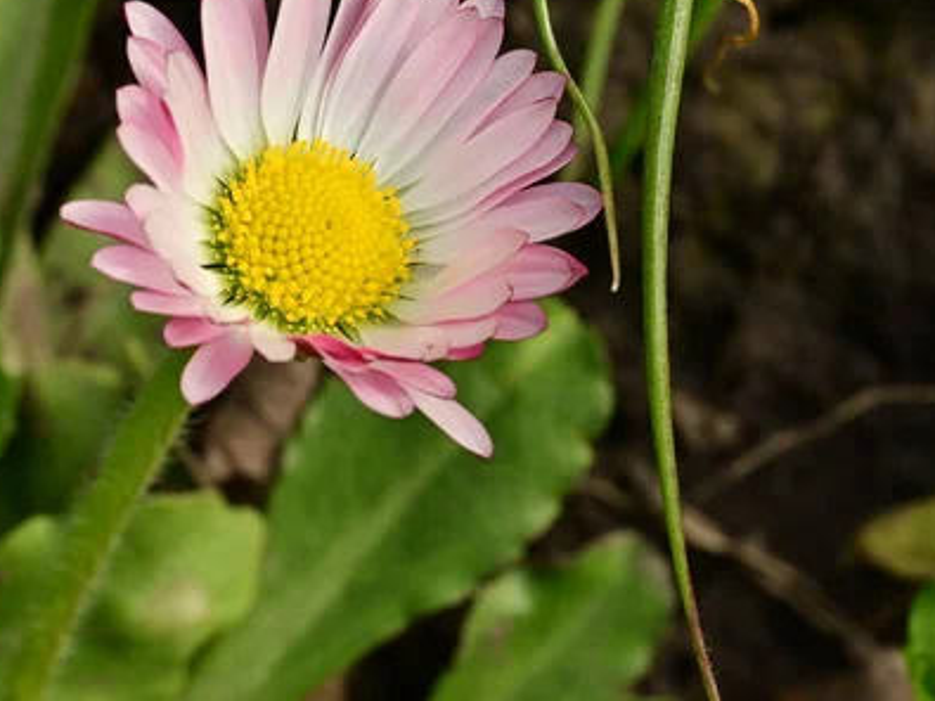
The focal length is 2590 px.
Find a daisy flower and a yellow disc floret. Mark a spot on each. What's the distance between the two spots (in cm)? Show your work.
Daisy flower: pixel (342, 181), depth ≈ 11.4 cm
Yellow disc floret: pixel (311, 238), depth ≈ 11.1 cm
Difference across the image ≈ 0.3 cm
Depth difference = 11.4 - 11.1 = 0.3 cm
Total distance = √(difference across the image² + depth difference²) = √(0.3² + 0.3²) = 0.4 cm
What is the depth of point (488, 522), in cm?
14.7
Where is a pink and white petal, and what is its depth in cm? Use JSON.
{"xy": [294, 50], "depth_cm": 11.0}
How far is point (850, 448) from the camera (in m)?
0.160
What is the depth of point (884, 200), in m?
0.158
